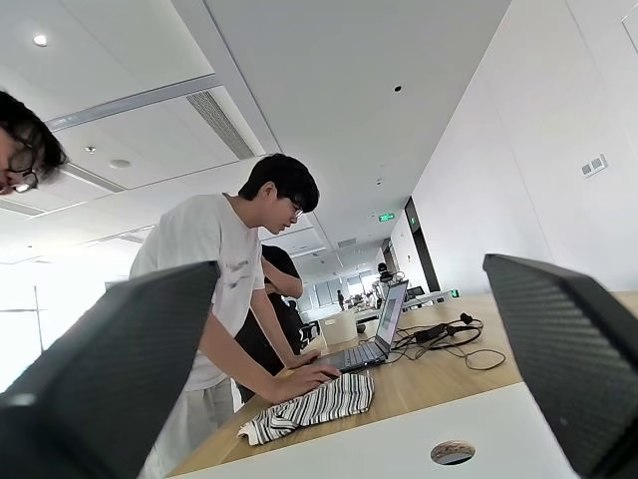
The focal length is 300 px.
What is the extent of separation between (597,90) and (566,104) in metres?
0.155

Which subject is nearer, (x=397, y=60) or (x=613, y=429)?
(x=613, y=429)

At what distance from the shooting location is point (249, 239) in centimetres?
87.9

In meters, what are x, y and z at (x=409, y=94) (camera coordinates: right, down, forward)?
(0.515, -1.072, 2.006)

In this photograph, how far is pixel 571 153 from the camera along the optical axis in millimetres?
1379

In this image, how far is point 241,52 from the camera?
1459 mm

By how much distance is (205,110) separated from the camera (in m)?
1.781

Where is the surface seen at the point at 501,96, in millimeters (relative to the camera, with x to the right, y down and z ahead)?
(1001, -939, 1778)

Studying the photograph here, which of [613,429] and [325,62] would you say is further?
[325,62]

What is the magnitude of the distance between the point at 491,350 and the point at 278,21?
155.8cm

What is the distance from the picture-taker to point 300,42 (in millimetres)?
1477

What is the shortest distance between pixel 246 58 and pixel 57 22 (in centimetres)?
76.3

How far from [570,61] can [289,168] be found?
1381 mm

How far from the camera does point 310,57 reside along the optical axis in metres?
1.572

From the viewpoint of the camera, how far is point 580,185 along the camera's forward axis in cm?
136.4

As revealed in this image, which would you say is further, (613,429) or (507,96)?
(507,96)

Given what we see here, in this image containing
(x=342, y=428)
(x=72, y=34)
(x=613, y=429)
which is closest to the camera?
(x=613, y=429)

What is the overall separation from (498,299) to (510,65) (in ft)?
6.954

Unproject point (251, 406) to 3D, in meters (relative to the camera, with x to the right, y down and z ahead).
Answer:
(-0.219, 0.413, 0.829)

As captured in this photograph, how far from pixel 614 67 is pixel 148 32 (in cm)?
192.7

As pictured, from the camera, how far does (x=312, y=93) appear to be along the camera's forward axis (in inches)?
71.06

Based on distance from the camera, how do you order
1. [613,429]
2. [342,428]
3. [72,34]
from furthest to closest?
1. [72,34]
2. [342,428]
3. [613,429]

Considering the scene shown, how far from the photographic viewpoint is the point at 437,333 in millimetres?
1013
